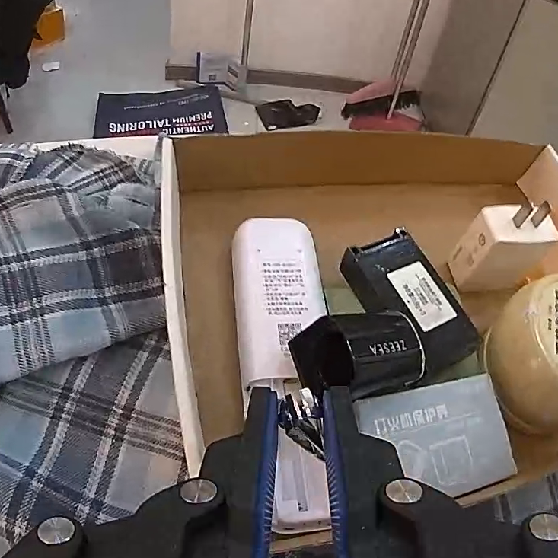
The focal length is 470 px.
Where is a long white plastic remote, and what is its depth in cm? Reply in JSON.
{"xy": [277, 291], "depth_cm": 20.1}
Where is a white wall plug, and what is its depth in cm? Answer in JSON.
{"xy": [502, 250], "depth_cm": 20.8}
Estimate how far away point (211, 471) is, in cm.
8.7
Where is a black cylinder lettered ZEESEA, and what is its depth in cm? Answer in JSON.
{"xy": [368, 356], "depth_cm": 16.1}
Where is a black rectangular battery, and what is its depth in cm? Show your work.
Location: (414, 291)
Endpoints: (367, 244), (453, 364)
Span in pixels = sqrt((453 - 367)**2 + (364 - 244)**2) = 148 px
Real span ~ 6.5 cm
Distance = focal length * real span / span in pixels = 470 * 6.5 / 148 = 20.6 cm
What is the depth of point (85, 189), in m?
0.21
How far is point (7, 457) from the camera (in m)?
0.15
